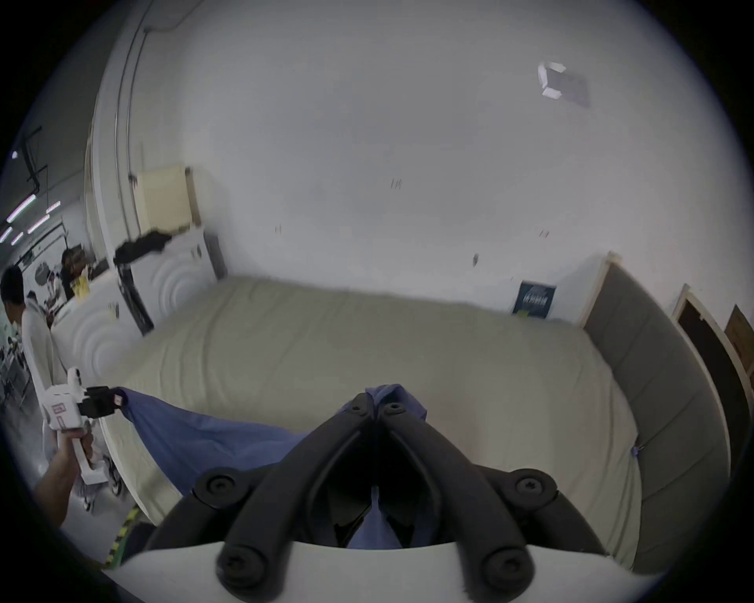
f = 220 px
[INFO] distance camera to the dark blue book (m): 0.842
